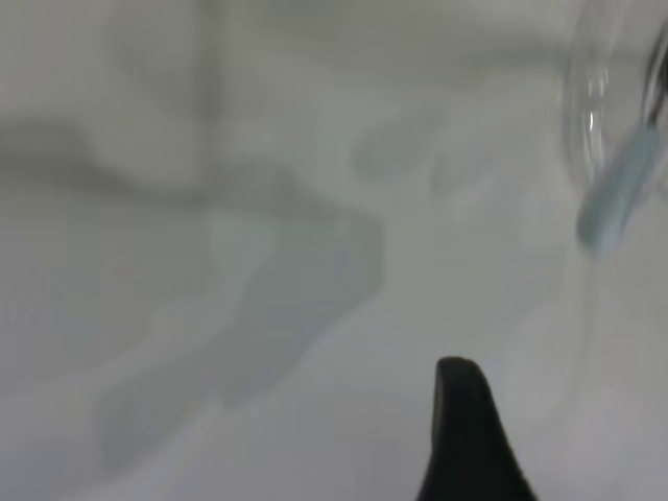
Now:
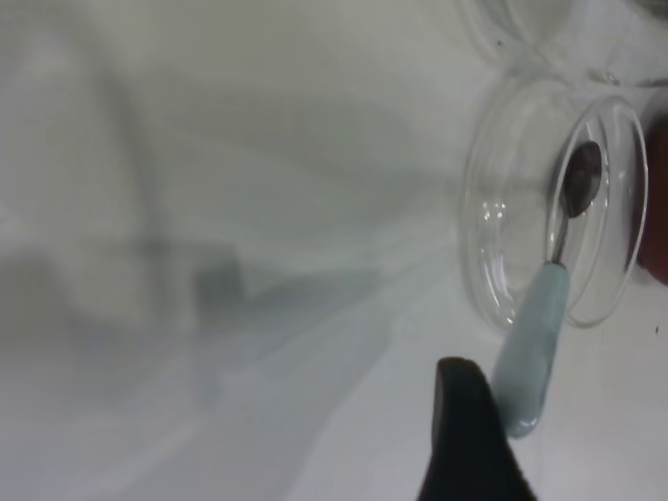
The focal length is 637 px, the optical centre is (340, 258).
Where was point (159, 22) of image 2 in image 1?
out of view
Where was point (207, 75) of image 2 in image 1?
out of view
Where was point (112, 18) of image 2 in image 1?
out of view
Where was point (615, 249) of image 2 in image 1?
out of view
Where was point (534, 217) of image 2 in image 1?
[634, 89]
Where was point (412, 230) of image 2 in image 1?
[523, 86]
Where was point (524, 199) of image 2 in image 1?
[626, 70]
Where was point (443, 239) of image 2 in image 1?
[548, 99]
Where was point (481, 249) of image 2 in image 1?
[582, 113]
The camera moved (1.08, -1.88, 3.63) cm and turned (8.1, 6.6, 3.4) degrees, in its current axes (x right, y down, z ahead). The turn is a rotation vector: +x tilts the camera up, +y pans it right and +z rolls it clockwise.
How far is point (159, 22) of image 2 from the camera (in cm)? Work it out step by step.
Same point in image 1: out of view, so can't triangulate
Estimated depth ≈ 11.1 cm
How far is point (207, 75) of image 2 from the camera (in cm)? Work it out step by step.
Same point in image 1: out of view, so can't triangulate
Estimated depth ≈ 11.9 cm
